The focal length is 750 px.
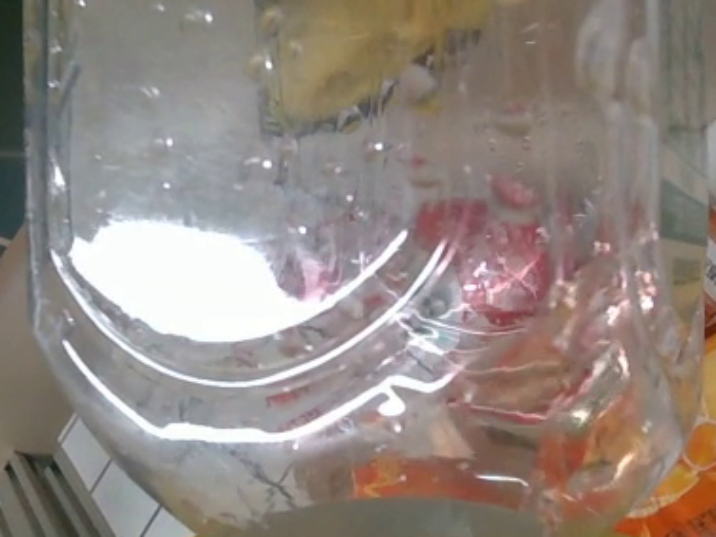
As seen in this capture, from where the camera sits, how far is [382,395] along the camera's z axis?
2.79 inches

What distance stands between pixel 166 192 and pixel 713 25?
331mm

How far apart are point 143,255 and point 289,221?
1.5 cm

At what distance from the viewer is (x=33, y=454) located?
751 mm

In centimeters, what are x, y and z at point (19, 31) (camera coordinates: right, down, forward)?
(-5.5, -3.9, 12.5)

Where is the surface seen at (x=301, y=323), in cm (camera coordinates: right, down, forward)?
(-0.5, 0.5, 7.2)

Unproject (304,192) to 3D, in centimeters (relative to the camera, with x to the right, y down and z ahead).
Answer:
(-0.5, -0.7, 7.5)

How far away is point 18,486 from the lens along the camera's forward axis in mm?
696

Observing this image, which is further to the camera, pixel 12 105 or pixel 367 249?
pixel 12 105

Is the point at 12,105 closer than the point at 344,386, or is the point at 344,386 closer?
the point at 344,386

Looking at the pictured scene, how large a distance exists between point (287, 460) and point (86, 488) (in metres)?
0.601

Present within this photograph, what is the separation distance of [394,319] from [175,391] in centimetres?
2.2

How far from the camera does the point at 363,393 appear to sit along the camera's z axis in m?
0.071

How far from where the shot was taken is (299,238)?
74mm

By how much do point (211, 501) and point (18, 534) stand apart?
26.56 inches

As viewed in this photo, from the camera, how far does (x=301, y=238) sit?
74 millimetres

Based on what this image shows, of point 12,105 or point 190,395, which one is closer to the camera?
point 190,395

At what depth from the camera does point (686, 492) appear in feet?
0.762

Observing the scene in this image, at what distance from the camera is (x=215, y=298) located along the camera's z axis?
74mm

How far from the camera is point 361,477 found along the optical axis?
69 mm

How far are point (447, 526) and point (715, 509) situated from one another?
20.4 cm
